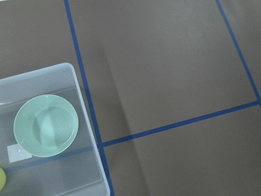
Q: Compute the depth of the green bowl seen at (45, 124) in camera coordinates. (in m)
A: It's about 0.404 m away.
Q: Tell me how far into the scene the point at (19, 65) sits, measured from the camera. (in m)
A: The point at (19, 65) sits about 0.427 m away.
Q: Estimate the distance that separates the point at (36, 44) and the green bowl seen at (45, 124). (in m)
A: Best guess: 0.188 m.
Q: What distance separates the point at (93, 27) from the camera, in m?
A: The depth is 0.463 m.
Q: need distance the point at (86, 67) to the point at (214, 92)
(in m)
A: roughly 0.308 m
